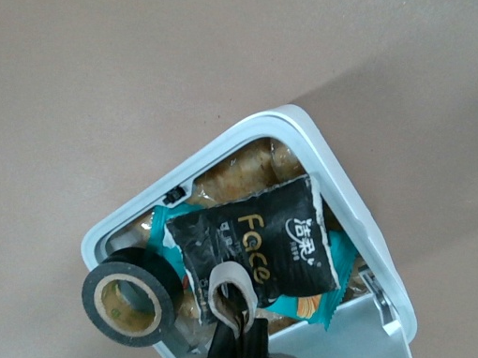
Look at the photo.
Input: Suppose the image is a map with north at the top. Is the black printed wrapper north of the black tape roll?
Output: yes
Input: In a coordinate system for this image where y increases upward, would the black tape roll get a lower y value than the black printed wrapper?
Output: yes
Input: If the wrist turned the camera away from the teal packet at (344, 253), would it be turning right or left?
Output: left
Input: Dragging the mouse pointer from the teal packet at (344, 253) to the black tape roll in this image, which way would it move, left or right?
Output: left
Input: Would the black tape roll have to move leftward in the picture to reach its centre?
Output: no
